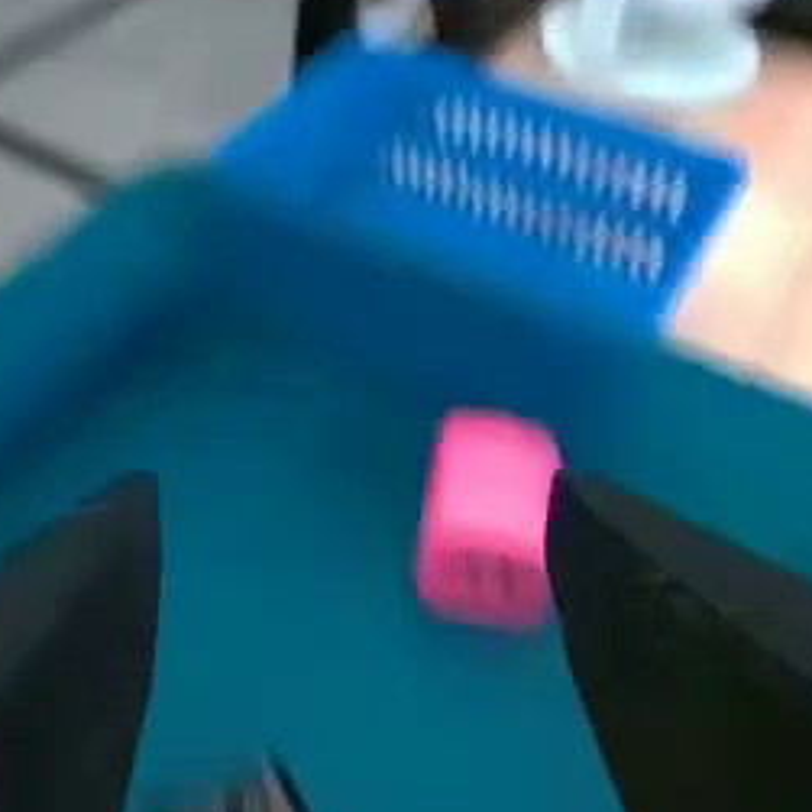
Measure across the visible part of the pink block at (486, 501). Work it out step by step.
Actual span: about 5.5 cm
Edges: (481, 621), (491, 414)
Span in pixels = sqrt((491 - 481)^2 + (621 - 414)^2) = 207 px
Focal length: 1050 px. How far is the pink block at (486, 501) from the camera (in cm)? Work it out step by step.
Depth = focal length * actual span / span in pixels = 1050 * 5.5 / 207 = 27.9 cm
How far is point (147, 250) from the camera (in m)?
0.335
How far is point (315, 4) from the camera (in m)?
0.520
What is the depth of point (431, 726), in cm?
26.2
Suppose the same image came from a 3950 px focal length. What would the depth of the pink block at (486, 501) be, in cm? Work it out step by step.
Depth = focal length * actual span / span in pixels = 3950 * 5.5 / 207 = 105.0 cm
